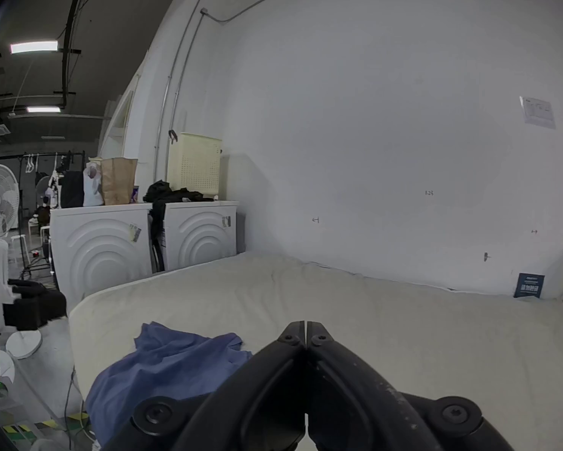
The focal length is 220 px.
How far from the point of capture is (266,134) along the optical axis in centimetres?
151.3

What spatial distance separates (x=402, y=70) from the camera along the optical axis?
0.872 meters

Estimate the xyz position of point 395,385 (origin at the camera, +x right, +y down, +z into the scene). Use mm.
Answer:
(228, 337, 321)

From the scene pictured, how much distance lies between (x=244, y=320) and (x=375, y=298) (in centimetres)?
49.9

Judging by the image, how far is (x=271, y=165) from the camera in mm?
1501

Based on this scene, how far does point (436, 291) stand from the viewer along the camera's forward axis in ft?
2.537

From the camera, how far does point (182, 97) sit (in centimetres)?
184.7

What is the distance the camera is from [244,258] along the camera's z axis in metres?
1.263

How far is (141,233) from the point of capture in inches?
39.64

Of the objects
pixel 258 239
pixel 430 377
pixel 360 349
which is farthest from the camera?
pixel 258 239

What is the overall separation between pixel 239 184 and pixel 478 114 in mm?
1701

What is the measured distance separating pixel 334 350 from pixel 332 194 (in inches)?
47.24

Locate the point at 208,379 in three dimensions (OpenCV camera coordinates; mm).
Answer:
(-165, 317, 362)

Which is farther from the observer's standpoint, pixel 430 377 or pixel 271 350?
pixel 430 377

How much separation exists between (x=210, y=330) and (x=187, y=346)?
9.8 cm

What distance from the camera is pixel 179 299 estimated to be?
0.711 m

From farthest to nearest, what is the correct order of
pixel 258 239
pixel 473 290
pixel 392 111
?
pixel 258 239
pixel 392 111
pixel 473 290

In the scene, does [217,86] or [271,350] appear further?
[217,86]

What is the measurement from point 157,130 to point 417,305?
2350mm

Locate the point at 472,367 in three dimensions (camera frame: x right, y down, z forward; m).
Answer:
(0.445, 0.346, 0.294)

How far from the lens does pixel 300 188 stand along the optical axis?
135.2cm

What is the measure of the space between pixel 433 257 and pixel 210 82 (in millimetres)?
2591

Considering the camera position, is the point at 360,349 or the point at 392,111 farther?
the point at 392,111
